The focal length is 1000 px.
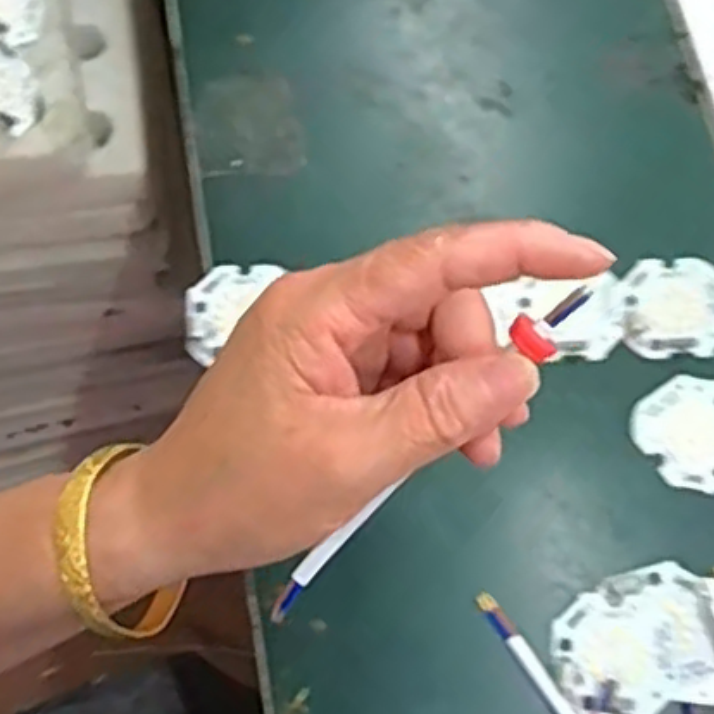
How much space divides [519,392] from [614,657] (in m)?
0.17

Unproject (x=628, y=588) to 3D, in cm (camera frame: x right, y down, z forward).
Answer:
(10.8, 9.3, 39.8)

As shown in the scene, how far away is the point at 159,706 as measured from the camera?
0.53 m

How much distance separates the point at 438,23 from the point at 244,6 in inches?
3.83

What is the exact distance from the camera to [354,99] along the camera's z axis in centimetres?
48.9

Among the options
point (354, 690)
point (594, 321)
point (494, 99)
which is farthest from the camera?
point (494, 99)

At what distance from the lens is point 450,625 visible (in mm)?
399

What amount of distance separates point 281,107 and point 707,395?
0.783 feet

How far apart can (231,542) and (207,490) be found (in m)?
0.02

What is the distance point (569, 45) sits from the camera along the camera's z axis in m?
0.50

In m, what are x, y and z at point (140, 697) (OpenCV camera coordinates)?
(-0.115, 0.181, 0.531)

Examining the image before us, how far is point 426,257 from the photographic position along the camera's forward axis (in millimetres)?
254

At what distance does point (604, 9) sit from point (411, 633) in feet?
1.06

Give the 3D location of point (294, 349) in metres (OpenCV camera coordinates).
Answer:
(-0.016, -0.002, 0.259)

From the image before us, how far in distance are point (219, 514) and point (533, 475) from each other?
7.52 inches

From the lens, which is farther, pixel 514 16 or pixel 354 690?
pixel 514 16

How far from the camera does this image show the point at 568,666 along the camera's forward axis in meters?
0.39

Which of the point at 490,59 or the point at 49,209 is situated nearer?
the point at 490,59

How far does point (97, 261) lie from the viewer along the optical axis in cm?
64.3

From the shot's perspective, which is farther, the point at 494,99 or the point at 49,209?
the point at 49,209

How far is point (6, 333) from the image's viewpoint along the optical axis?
0.70 meters

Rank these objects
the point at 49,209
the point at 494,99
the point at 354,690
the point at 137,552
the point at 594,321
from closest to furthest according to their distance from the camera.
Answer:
the point at 137,552
the point at 354,690
the point at 594,321
the point at 494,99
the point at 49,209

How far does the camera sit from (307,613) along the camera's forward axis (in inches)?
15.87
